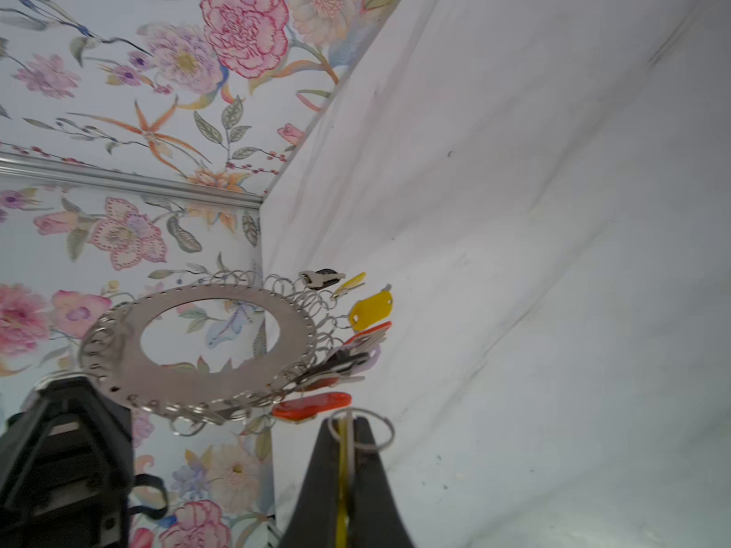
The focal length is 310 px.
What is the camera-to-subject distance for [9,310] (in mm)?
530

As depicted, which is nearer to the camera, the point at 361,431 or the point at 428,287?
the point at 361,431

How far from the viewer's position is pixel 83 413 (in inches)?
5.93

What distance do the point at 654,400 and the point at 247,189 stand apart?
33.68 inches

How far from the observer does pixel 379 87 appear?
0.43 m

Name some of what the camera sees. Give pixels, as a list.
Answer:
- keyring (208,384)

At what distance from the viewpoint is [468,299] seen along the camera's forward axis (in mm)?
306

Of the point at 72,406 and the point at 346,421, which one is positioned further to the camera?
the point at 72,406

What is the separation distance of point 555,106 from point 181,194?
31.75 inches

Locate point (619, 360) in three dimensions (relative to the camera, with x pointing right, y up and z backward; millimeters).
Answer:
(165, -52, -217)

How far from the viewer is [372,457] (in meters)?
0.08

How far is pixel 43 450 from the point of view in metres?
0.16

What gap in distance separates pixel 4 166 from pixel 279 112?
0.57 metres

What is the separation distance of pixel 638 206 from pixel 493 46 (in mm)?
188

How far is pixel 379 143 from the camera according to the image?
421 mm

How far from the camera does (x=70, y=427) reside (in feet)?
0.57

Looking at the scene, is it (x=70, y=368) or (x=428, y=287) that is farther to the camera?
(x=70, y=368)

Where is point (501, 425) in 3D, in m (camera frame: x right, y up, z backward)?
(0.115, -0.120, -0.277)
